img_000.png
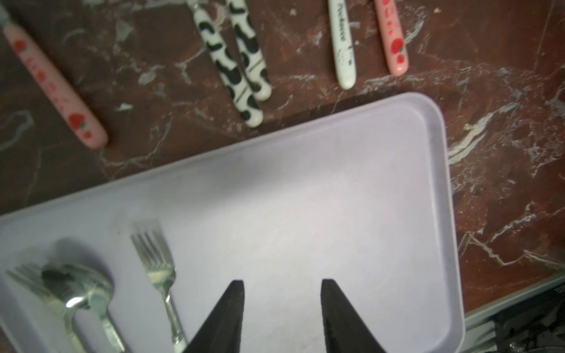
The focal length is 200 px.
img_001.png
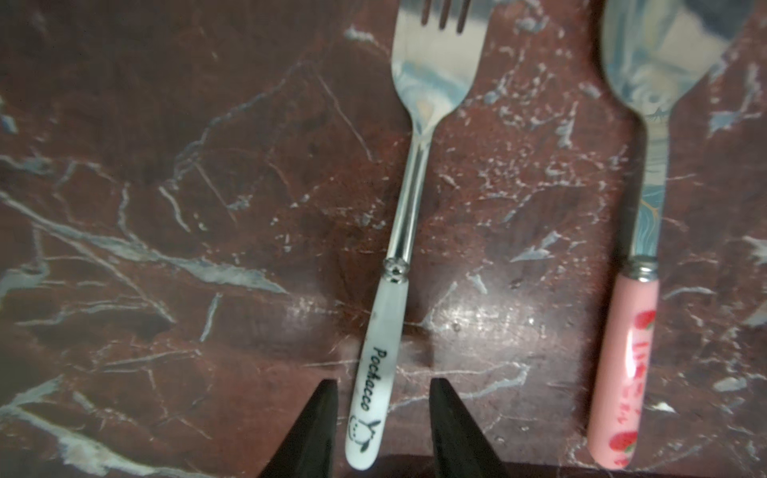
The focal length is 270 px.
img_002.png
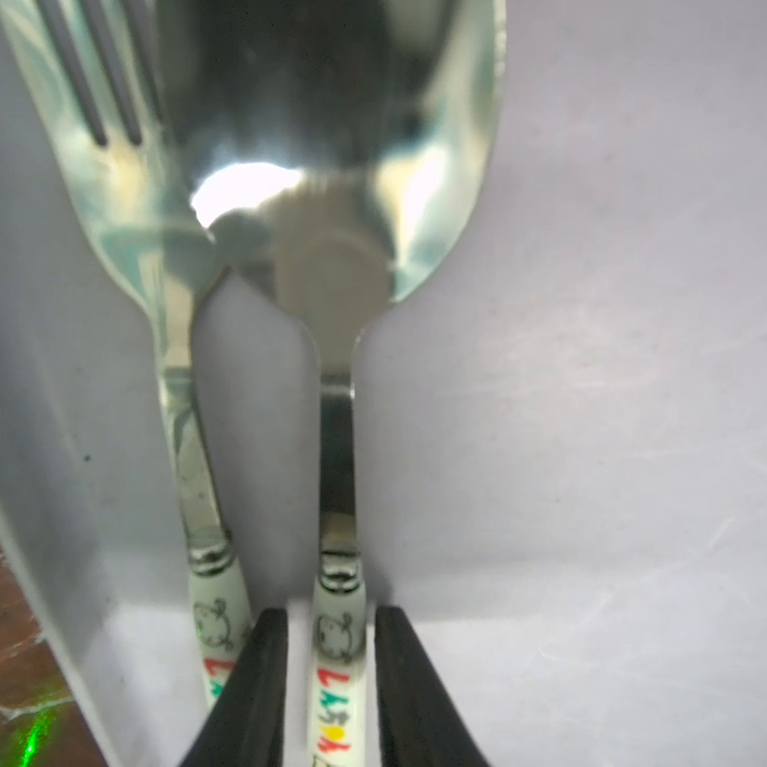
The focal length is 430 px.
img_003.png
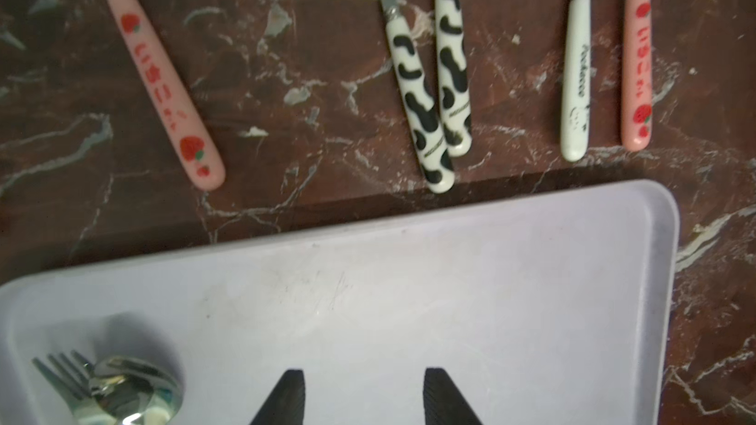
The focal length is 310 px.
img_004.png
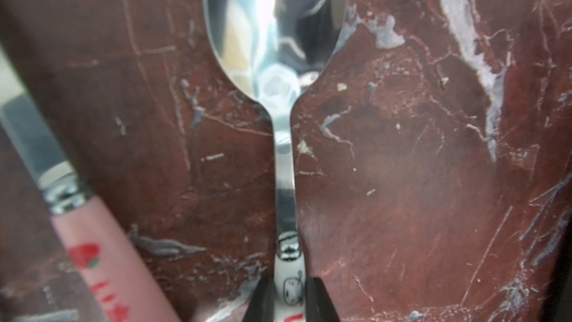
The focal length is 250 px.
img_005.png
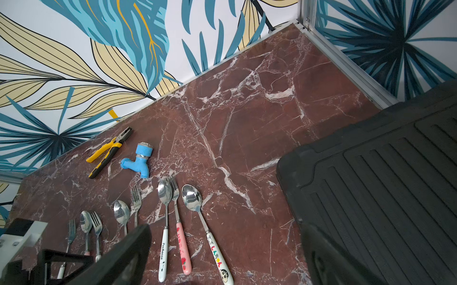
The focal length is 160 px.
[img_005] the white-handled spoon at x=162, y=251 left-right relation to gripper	left
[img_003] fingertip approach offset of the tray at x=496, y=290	8.6 centimeters
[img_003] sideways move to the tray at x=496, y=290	right 8.2 centimeters
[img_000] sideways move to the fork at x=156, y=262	left 10.6 centimeters
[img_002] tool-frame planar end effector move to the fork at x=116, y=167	left 2.9 centimeters / up 8.6 centimeters
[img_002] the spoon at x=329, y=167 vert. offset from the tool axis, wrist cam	up 8.6 centimeters
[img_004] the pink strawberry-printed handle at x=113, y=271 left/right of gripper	left
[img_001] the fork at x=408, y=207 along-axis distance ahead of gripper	1.6 centimeters
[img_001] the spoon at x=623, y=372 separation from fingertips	8.3 centimeters
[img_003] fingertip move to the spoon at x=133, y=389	left 10.8 centimeters / down 4.9 centimeters / forward 3.0 centimeters
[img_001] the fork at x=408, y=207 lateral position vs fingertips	right 0.8 centimeters
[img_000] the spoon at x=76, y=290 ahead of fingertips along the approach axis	3.3 centimeters
